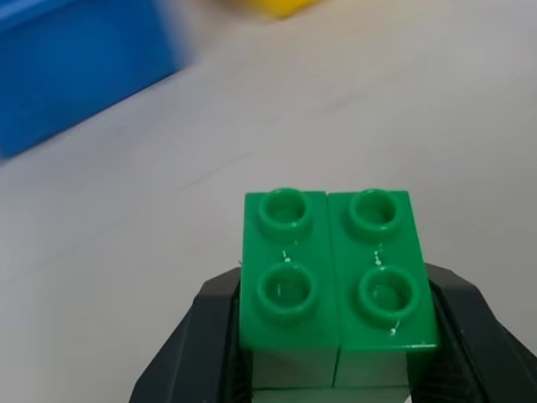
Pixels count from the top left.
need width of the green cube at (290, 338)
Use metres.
About 0.016 m.
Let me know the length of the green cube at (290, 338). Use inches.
About 1.4 in.
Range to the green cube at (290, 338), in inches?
About 2.7 in.
